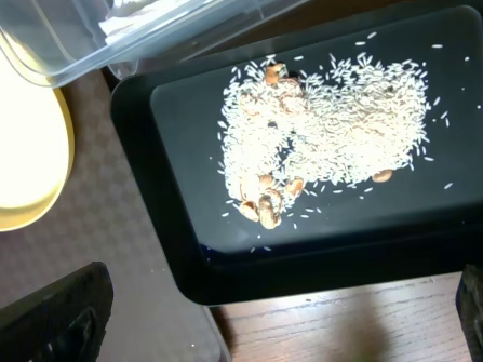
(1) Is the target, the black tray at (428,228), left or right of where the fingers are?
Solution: Right
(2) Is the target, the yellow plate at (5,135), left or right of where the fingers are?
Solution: Left
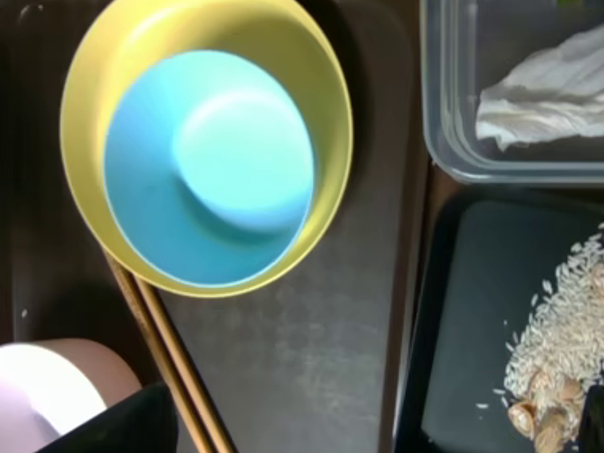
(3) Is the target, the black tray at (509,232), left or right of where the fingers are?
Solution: Right
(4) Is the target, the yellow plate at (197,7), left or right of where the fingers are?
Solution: Left
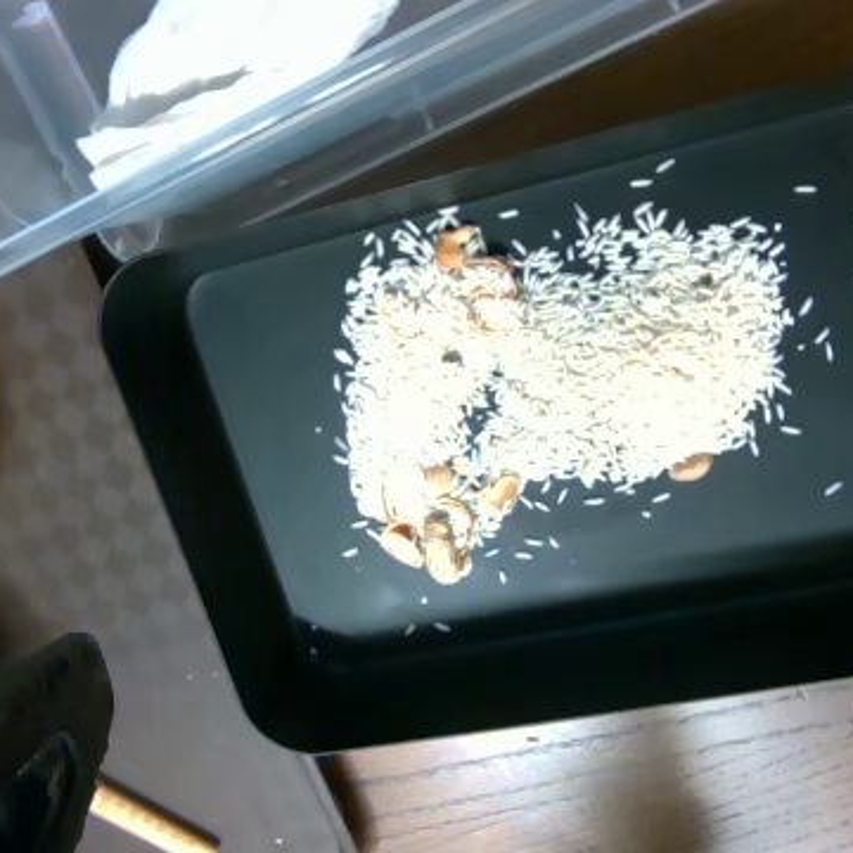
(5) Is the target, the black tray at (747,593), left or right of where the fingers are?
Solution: Right
